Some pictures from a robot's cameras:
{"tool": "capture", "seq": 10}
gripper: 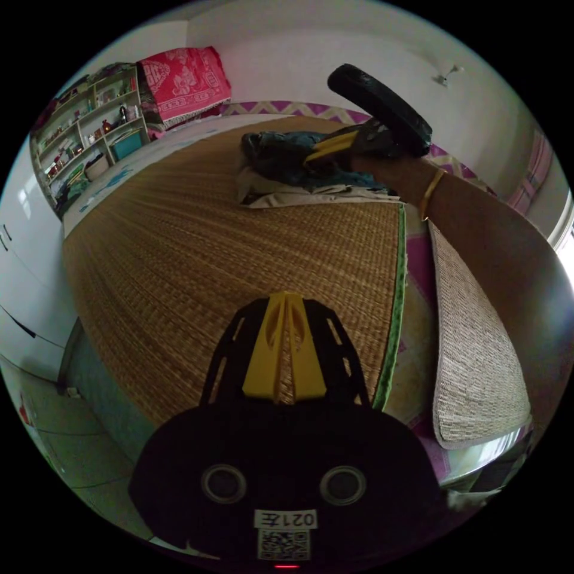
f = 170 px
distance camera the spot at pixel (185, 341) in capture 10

18.6 centimetres

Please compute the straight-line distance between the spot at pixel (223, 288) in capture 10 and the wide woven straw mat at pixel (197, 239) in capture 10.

12.6 centimetres

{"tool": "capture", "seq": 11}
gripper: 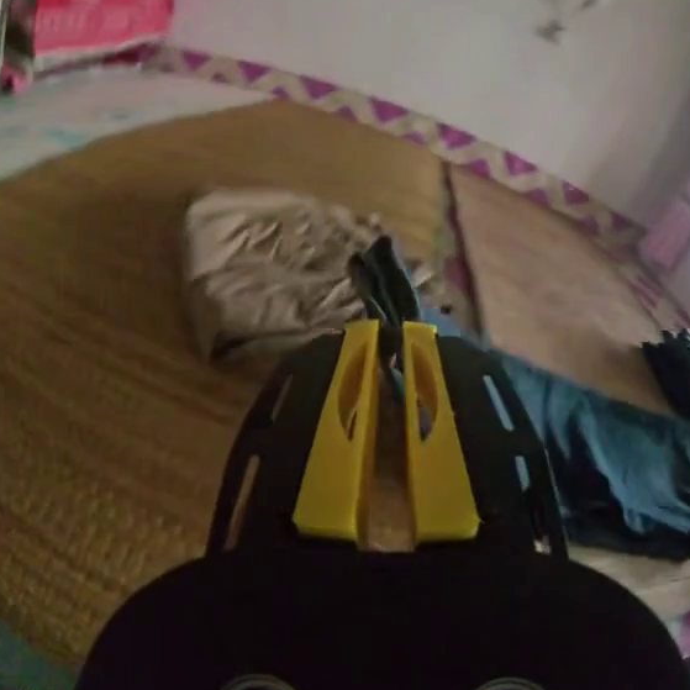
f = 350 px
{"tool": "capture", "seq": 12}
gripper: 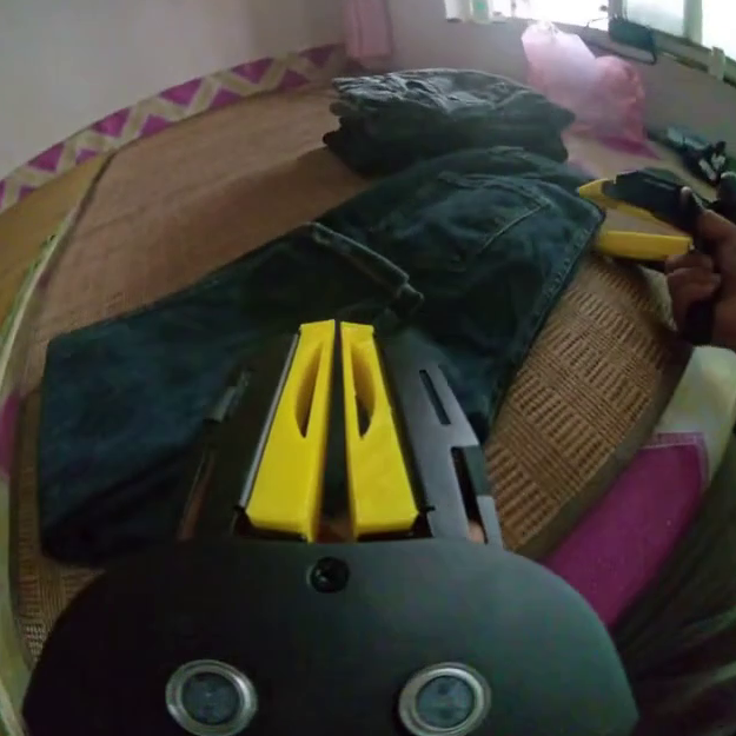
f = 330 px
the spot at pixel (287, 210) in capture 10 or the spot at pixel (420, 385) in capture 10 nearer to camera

the spot at pixel (420, 385) in capture 10

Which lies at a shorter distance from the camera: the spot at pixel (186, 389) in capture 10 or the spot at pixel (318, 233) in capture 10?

the spot at pixel (186, 389) in capture 10

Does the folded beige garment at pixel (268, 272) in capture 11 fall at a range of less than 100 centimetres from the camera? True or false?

true

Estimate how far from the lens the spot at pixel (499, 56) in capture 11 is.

139.1 centimetres

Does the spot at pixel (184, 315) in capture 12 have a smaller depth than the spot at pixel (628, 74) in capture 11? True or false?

true

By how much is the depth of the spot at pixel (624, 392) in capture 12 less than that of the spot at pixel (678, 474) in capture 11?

24.7 centimetres

